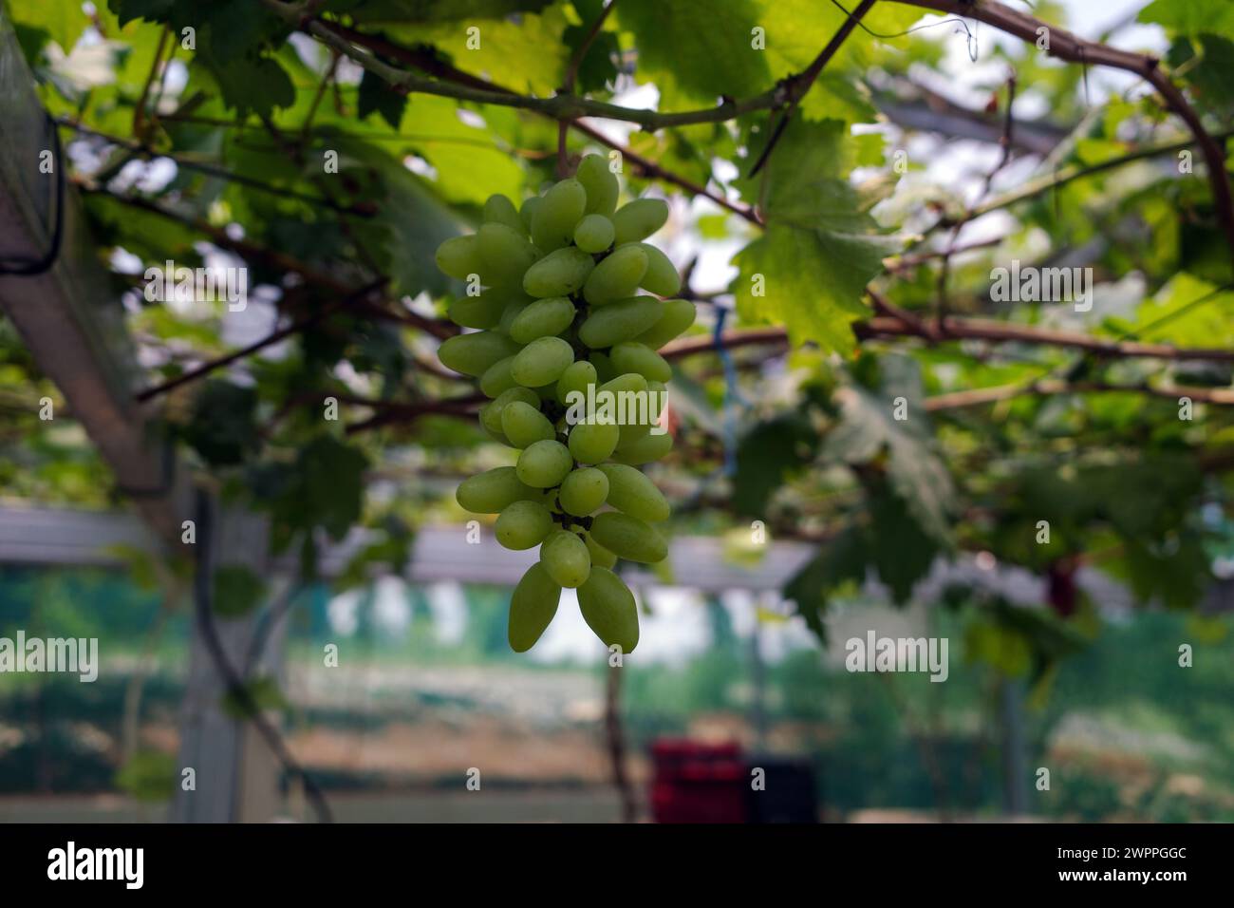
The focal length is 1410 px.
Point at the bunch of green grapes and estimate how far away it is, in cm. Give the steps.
Position in the image: (567, 373)
Edges: (563, 180), (607, 644)
Span in the image = √((607 - 563)² + (644 - 180)²) = 466 px
Real span ≈ 19.6 cm
Distance = focal length × real span / span in the image = 1410 × 19.6 / 466 = 59.3 cm
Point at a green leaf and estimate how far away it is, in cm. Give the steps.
Position in the image: (810, 241)
Edges: (810, 125), (810, 340)
Span in the image = 340 - 125 = 215 px
Real span ≈ 11.5 cm
Distance = focal length × real span / span in the image = 1410 × 11.5 / 215 = 75.4 cm
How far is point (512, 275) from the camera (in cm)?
62.1
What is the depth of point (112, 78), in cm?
97.6
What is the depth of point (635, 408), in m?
0.576
